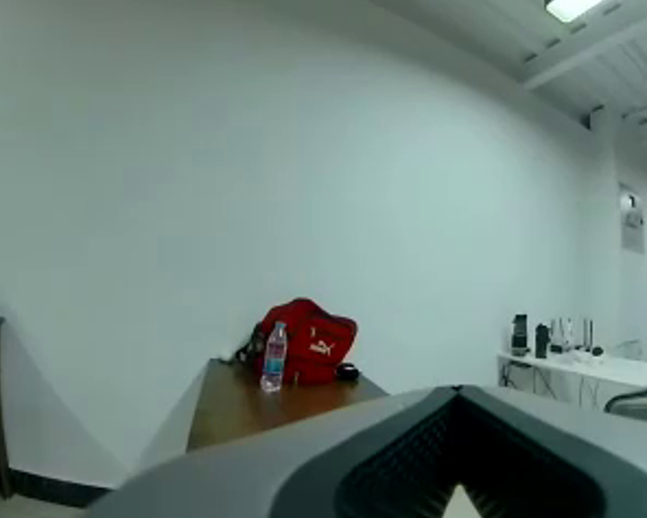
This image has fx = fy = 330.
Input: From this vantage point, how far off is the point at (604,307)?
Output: 186.5 cm
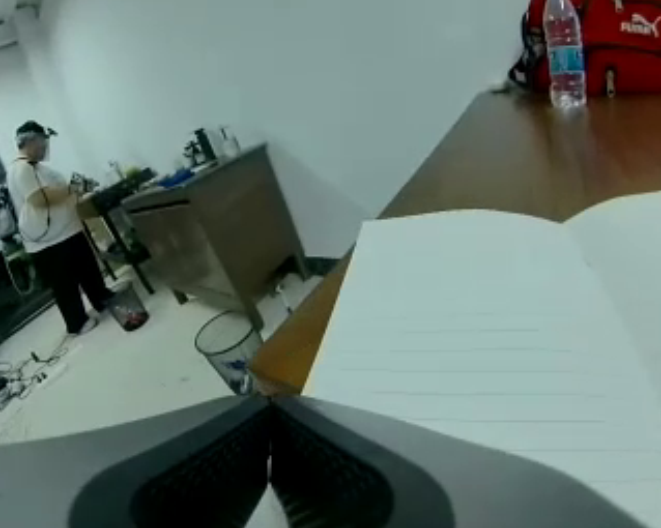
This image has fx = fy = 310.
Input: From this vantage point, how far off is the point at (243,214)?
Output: 127.9 cm
